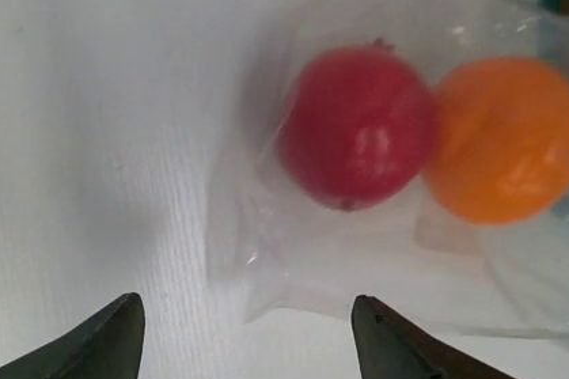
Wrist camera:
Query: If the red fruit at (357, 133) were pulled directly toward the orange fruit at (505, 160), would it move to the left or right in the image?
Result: Right.
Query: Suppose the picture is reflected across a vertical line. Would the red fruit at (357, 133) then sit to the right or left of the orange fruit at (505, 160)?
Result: Right.
